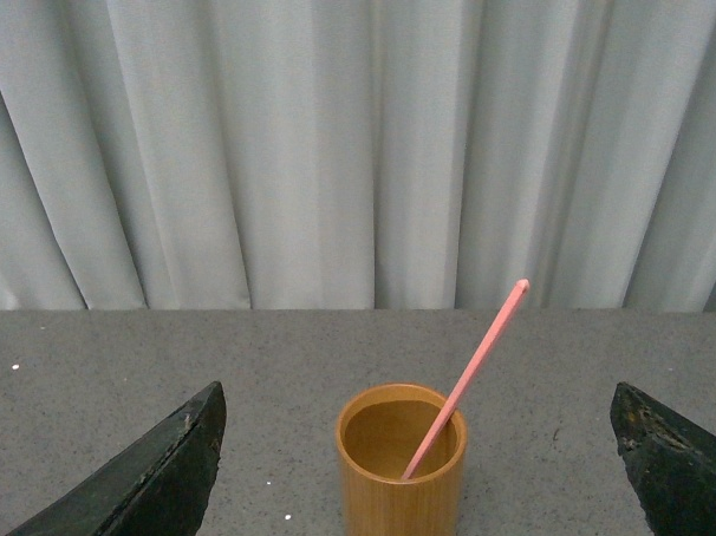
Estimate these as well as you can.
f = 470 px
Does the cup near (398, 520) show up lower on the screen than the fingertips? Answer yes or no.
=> Yes.
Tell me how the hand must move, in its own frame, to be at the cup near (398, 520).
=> Right 0.9cm, down 18.9cm and forward 9.7cm.
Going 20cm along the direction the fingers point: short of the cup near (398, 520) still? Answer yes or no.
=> No.
